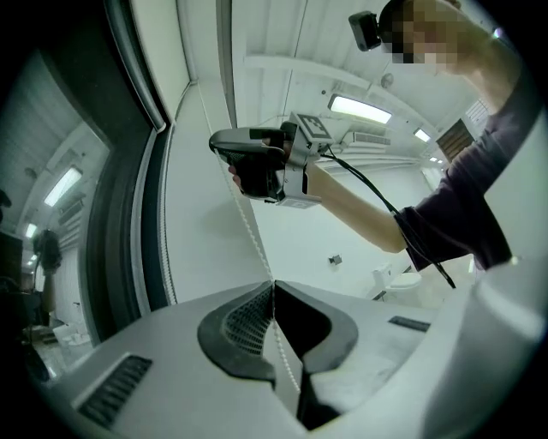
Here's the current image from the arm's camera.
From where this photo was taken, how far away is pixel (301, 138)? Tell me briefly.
0.5 feet or so.

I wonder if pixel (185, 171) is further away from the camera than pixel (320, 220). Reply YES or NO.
NO

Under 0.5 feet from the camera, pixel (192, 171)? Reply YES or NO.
NO

